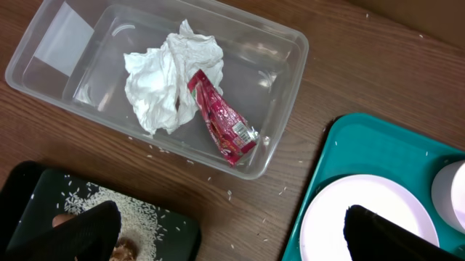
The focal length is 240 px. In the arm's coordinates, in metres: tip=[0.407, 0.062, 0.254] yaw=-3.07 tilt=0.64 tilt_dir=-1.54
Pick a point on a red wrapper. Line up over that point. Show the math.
Red wrapper: pixel (233, 135)
Going straight down, the gripper lands at: (227, 186)
Offset right in the picture ~ 0.007 m
Offset up in the picture ~ 0.075 m
Picture right, in the arm's axes = (cos(yaw), sin(yaw)) = (cos(-3.07), sin(-3.07)) = (-0.997, -0.072)
Picture up, in the arm's axes = (-sin(yaw), cos(yaw)) = (0.072, -0.997)
Move = offset right * picture right + offset up * picture up = 0.007 * (-0.997, -0.072) + 0.075 * (0.072, -0.997) = (-0.002, -0.075) m
Target = tip + move = (0.407, 0.062) + (-0.002, -0.075) = (0.405, -0.013) m
Length of the move = sqrt((-0.002)**2 + (-0.075)**2) = 0.075 m
Lined up already (within 0.02 m)? 0.075 >= 0.02, so no
